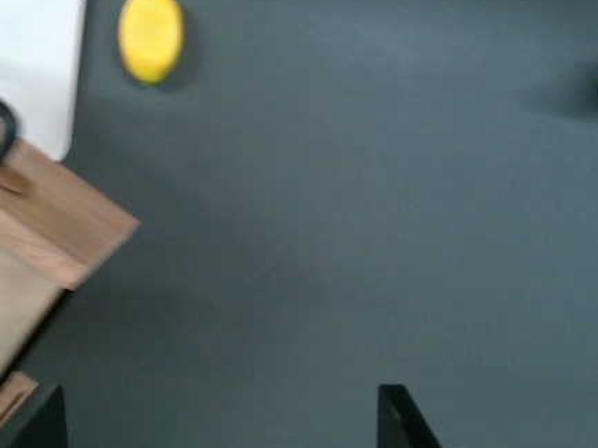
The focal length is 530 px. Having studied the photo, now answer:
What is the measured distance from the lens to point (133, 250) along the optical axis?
1.821 ft

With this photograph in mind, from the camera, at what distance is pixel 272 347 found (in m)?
0.60

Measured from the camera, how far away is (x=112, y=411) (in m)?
0.59

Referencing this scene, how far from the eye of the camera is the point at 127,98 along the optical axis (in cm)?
52.0

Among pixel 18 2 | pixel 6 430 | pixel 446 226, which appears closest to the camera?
pixel 6 430

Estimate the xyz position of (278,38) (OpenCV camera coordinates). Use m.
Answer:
(-0.021, -0.185, 0.526)

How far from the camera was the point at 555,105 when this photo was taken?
22.65 inches

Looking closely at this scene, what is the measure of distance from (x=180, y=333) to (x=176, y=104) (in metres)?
0.25

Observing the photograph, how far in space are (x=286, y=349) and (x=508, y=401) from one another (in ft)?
0.89

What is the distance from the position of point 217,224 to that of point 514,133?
32.6 cm

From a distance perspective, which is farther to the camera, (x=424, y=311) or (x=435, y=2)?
(x=424, y=311)

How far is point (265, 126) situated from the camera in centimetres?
54.4

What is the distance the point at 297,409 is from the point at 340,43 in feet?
1.33

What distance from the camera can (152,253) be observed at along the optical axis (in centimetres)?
55.8

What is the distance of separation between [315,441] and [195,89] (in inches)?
16.58

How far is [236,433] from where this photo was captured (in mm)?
615

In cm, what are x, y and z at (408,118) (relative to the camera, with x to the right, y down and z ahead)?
(11.1, -10.9, 55.9)

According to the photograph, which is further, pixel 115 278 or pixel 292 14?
pixel 115 278

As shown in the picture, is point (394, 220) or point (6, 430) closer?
point (6, 430)

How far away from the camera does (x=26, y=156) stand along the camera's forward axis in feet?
0.84

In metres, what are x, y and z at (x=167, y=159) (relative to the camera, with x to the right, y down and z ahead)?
(-0.136, -0.066, 0.539)

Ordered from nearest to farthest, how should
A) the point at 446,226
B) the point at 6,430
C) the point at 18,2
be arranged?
the point at 6,430 < the point at 18,2 < the point at 446,226

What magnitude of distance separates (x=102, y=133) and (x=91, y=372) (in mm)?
266
